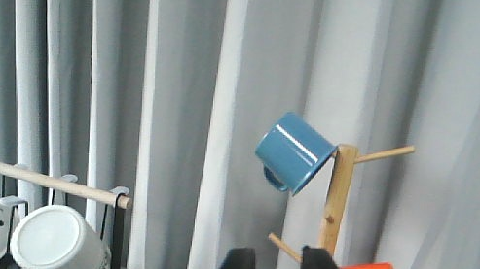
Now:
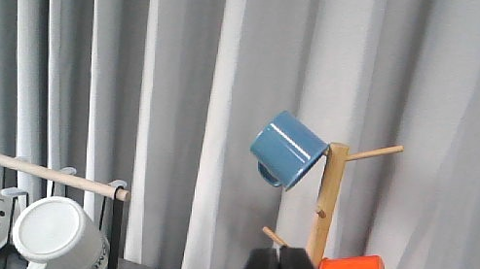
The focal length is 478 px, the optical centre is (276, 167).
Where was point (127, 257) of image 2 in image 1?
[129, 267]
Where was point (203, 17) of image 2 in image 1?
[204, 19]
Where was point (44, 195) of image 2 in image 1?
[44, 204]
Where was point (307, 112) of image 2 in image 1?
[313, 113]
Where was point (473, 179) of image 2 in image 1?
out of view
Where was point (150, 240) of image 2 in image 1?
[153, 248]
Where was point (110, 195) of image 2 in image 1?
[111, 203]
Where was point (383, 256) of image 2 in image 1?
[394, 264]
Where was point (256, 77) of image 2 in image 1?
[260, 79]
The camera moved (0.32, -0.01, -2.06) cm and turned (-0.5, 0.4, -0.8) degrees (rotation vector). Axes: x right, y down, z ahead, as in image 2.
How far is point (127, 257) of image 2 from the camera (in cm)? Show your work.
Match in image 1: (129, 267)
Lens distortion: small
With the camera's turn undone = (129, 267) rotated by (0.5, -0.4, 0.8) degrees = (124, 261)
Parallax in y = 261 - 257 = 4 px, too small to triangulate
Estimated depth ≈ 78.6 cm
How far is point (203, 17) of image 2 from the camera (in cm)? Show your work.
Match in image 1: (204, 19)
Lens distortion: small
With the camera's turn undone = (204, 19) rotated by (0.5, -0.4, 0.8) degrees = (202, 13)
Parallax in y = 13 - 17 = -4 px, too small to triangulate
Estimated depth ≈ 68.6 cm
